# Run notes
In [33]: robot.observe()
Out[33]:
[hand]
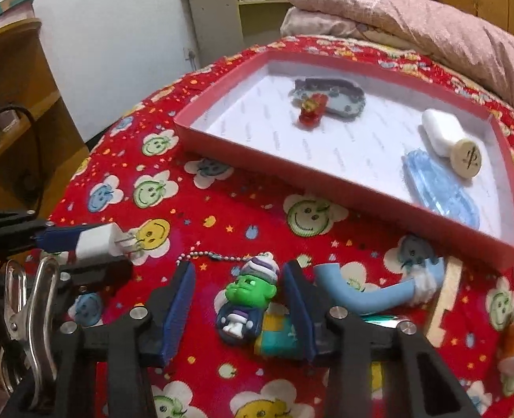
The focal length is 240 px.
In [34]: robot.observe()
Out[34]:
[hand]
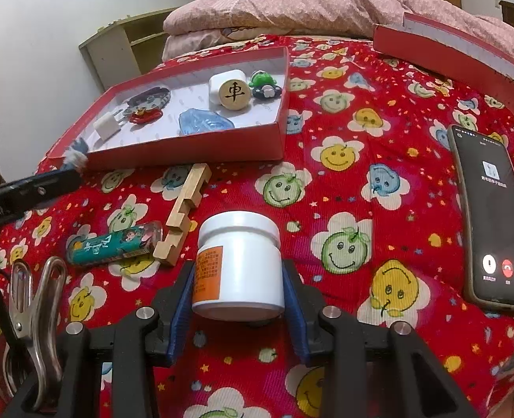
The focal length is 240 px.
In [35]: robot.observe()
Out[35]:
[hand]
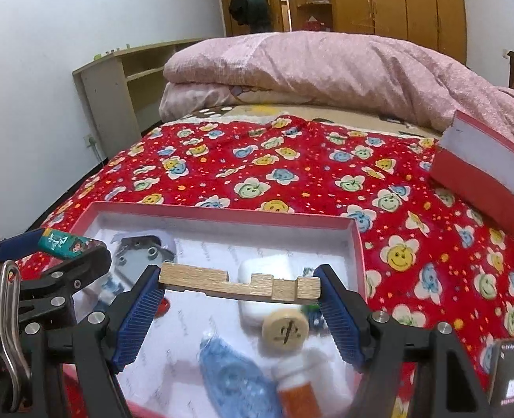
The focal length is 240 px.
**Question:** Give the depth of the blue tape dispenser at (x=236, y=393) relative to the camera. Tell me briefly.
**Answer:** The depth is 12.5 centimetres.

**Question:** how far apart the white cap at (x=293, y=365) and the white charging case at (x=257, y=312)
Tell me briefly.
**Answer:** Looks like 5.0 centimetres.

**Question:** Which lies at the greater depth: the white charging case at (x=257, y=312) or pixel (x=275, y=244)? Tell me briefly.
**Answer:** It would be pixel (x=275, y=244).

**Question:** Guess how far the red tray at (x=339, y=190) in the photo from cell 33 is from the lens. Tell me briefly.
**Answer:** Around 13.5 centimetres.

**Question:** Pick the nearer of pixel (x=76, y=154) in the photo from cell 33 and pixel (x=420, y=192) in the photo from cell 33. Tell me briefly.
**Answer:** Should be pixel (x=420, y=192) in the photo from cell 33.

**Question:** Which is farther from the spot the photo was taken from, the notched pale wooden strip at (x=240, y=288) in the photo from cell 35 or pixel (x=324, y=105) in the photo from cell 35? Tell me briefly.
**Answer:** I think pixel (x=324, y=105) in the photo from cell 35.

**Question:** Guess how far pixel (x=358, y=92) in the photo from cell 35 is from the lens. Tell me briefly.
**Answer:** Looks like 52.2 centimetres.

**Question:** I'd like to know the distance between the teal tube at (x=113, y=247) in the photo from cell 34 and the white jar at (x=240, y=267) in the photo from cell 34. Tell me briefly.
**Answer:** They're about 10.2 centimetres apart.

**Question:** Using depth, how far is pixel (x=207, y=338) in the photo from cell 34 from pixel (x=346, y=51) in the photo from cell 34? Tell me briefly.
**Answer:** They're about 47.2 centimetres apart.

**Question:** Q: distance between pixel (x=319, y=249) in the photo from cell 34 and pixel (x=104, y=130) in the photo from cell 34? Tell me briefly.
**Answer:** About 27.3 centimetres.

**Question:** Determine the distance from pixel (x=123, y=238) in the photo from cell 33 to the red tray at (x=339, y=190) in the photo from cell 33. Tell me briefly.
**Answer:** Somewhere around 13.7 centimetres.

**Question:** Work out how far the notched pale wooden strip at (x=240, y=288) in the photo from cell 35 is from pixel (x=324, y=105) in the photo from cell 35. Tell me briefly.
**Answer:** About 60.7 centimetres apart.

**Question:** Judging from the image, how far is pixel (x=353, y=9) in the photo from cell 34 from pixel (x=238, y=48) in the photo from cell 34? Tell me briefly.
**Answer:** Looks like 38.6 centimetres.

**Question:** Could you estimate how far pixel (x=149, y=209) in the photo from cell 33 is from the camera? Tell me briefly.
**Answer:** Pixel (x=149, y=209) in the photo from cell 33 sits about 17.2 centimetres away.

